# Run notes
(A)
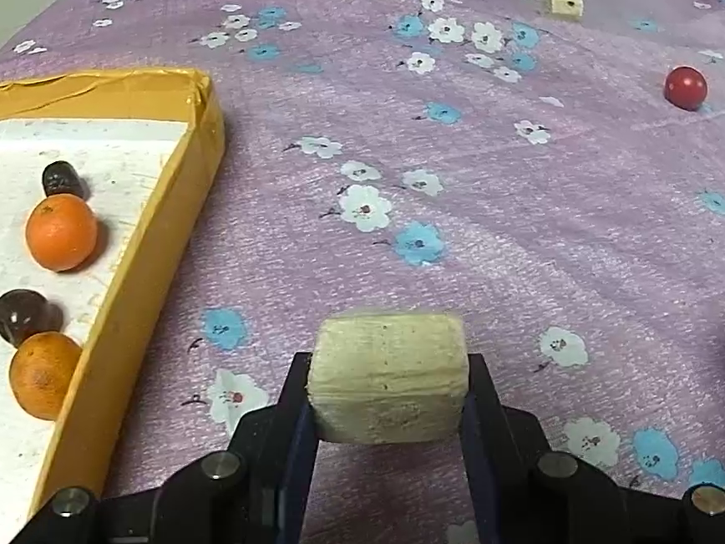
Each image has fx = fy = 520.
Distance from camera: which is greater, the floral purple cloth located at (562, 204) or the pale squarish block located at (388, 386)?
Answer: My answer is the floral purple cloth.
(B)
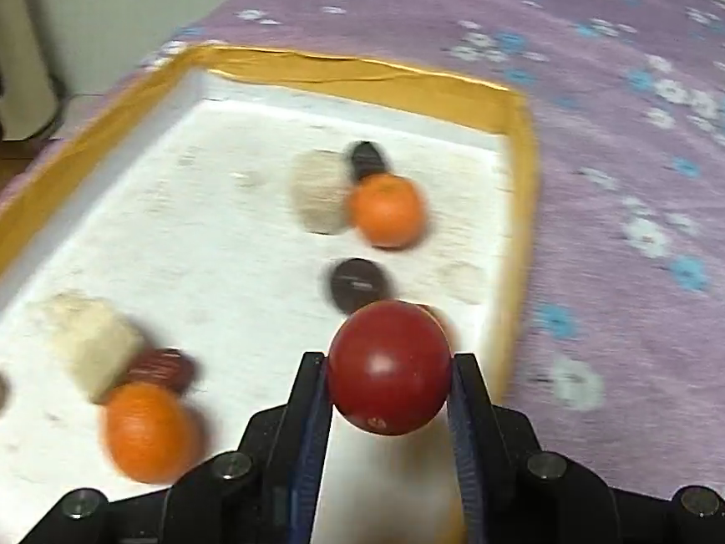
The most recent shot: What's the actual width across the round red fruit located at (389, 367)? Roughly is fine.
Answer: I'd estimate 3 cm.
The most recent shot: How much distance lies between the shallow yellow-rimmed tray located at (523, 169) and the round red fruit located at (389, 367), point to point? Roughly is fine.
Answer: Straight line: 14 cm.
